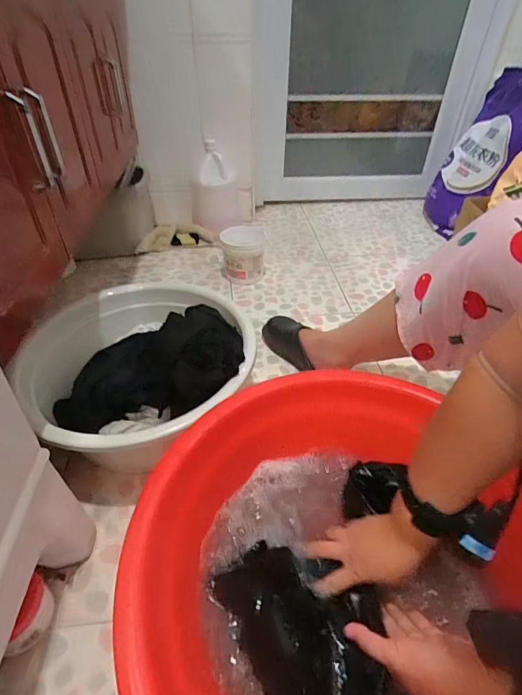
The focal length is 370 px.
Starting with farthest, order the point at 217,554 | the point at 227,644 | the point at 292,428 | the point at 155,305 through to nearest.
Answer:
the point at 155,305 → the point at 292,428 → the point at 217,554 → the point at 227,644

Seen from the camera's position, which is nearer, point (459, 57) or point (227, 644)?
point (227, 644)

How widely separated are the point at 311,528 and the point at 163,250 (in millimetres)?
948

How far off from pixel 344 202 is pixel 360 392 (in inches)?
43.18

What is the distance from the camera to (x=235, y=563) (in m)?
0.47

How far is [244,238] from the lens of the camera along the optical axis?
3.283 feet

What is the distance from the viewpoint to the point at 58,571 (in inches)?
19.90

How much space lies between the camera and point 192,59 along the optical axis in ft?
2.56

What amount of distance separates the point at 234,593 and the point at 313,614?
0.318ft

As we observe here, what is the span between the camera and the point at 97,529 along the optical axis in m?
0.55

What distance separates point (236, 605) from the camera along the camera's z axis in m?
0.45

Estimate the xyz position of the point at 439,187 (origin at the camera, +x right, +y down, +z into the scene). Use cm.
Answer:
(61.4, -55.1, 128.5)

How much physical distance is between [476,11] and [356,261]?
2.748ft

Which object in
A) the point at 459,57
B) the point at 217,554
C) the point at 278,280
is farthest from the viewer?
the point at 459,57

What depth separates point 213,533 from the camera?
48.7cm

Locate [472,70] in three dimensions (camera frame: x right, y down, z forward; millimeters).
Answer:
(699, -915, 1237)

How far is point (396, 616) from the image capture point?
1.461 feet

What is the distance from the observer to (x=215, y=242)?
1.21 m

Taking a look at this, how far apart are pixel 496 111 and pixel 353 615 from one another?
1.38 metres

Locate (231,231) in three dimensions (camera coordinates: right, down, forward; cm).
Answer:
(-7.9, -31.2, 100.5)

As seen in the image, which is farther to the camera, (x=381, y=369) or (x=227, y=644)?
(x=381, y=369)

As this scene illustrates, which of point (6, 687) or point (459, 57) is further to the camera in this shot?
point (459, 57)

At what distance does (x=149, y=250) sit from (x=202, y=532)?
92.4 cm
